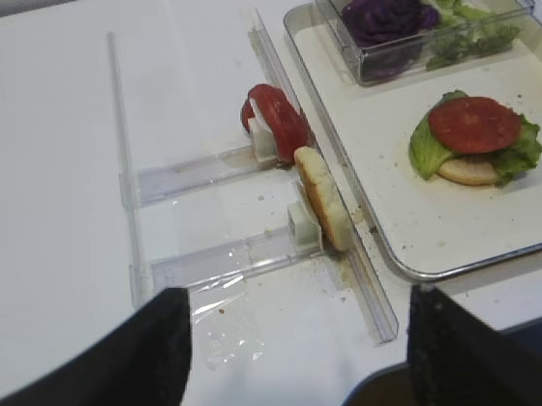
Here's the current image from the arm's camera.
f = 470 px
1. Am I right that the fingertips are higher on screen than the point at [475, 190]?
no
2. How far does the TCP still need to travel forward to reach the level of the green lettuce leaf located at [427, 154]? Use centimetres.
30.2 centimetres
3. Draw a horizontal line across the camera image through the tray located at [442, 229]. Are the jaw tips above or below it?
below
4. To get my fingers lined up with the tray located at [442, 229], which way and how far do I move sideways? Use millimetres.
122 millimetres right
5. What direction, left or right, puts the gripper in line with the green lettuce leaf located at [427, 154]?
right
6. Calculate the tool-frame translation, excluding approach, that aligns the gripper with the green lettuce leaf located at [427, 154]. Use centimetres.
11.7 centimetres right, 3.7 centimetres down
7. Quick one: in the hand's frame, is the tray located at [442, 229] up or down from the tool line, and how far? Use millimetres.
88 millimetres down
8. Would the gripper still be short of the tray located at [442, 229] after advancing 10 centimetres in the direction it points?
yes
